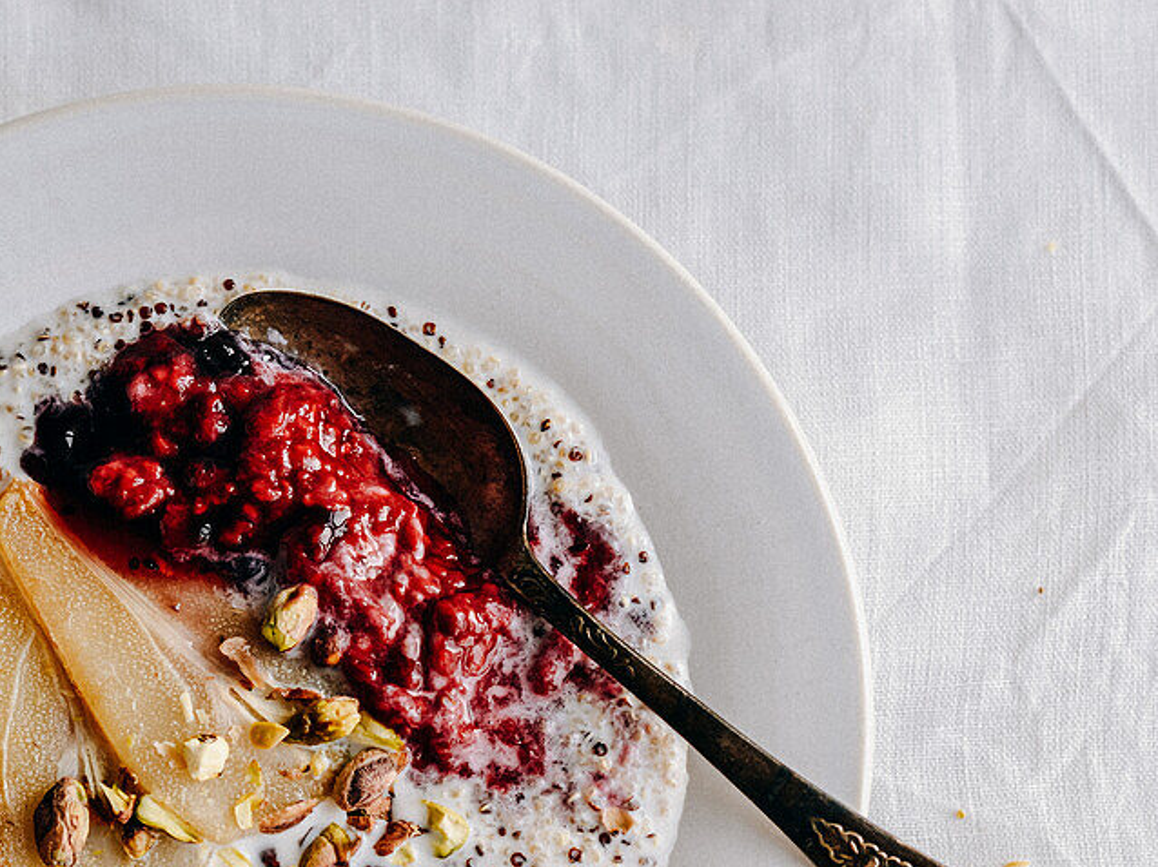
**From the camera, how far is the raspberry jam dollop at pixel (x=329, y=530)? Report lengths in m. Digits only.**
0.421

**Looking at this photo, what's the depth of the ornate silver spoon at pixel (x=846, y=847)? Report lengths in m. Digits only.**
0.415

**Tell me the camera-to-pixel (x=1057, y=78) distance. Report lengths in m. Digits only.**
0.467

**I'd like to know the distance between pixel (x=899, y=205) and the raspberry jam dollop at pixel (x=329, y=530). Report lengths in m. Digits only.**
0.135

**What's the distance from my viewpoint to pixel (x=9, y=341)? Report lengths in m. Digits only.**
0.430

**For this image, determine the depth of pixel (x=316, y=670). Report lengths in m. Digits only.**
0.427

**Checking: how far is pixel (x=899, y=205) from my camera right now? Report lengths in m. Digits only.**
0.463

